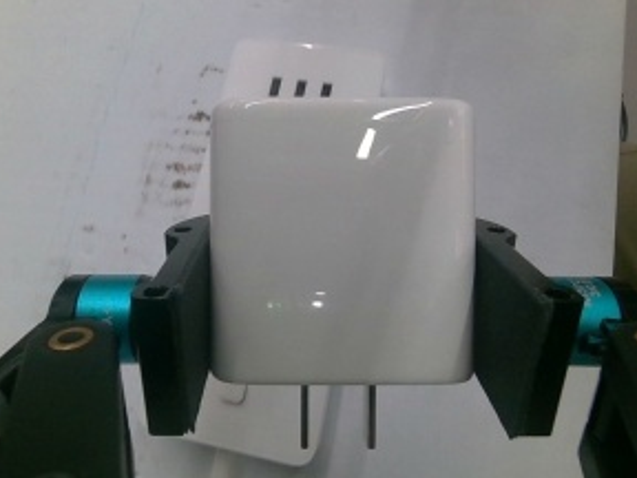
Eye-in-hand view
**I'm checking: the surface at column 624, row 414 further than 1 in from the camera? (yes/no)**
Yes.

**Estimate depth: the white charger block seen at column 339, row 240. In inches, please.**
3 in.

**Between the surface at column 343, row 357 and the surface at column 631, row 386, which is nearer the lens?**
The surface at column 631, row 386.

**In three-dimensional space, how far apart are the surface at column 9, row 45 and the white charger block seen at column 339, row 240? In inches, please.**
14 in.

